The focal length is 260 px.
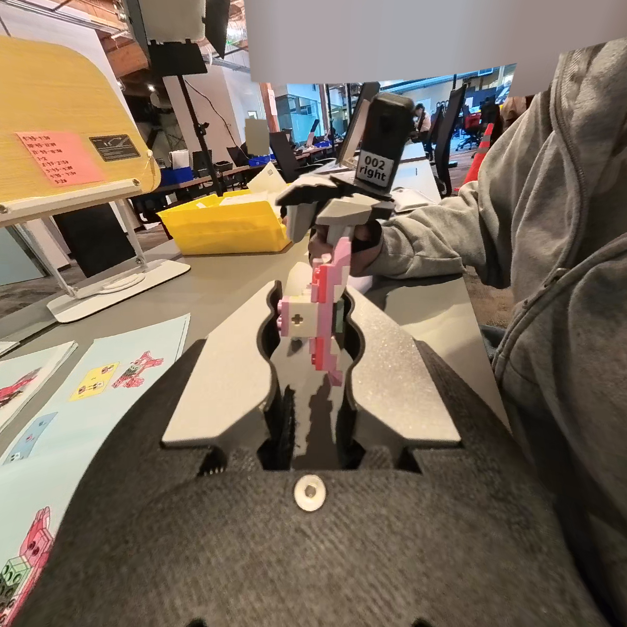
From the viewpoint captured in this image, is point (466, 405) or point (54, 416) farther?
point (54, 416)

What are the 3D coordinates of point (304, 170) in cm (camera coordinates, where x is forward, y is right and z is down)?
(253.7, -8.7, -137.5)

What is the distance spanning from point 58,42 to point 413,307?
6467 millimetres

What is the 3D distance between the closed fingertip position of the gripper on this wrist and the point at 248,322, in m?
0.059

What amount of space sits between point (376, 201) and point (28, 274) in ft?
15.390

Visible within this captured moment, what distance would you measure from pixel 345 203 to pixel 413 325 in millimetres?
146

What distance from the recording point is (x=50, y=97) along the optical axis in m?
0.412

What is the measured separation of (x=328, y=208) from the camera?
7.66 inches

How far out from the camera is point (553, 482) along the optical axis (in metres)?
0.161

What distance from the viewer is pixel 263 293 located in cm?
12.2

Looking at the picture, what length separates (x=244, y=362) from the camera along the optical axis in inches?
3.33

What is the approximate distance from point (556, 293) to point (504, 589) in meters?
0.175

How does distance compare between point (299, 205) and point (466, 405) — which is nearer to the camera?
point (466, 405)

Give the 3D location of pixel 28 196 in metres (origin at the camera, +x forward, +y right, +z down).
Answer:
(0.382, -0.413, -0.170)

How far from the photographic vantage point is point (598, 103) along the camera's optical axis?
0.155 m

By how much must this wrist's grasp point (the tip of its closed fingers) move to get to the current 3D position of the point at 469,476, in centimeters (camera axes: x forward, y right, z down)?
(-9.6, 3.3, 5.0)

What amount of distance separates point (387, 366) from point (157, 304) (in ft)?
1.425

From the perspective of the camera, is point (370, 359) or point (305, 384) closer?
point (370, 359)

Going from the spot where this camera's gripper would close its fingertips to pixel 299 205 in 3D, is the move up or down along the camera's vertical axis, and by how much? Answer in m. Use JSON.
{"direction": "up", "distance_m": 0.081}

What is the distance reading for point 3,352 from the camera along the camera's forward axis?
0.361 m

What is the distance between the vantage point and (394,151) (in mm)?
273

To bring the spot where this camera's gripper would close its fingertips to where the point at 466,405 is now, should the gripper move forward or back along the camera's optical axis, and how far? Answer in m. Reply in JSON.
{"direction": "back", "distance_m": 0.081}

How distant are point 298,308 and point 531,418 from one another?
183mm

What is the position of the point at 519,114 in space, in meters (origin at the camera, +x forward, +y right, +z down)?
(3.247, 2.538, -2.461)

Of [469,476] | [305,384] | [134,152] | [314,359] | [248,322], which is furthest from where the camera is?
[134,152]

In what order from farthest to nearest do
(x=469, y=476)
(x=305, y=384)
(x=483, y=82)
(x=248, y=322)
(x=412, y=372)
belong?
(x=483, y=82), (x=305, y=384), (x=248, y=322), (x=412, y=372), (x=469, y=476)

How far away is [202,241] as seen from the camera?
585 millimetres
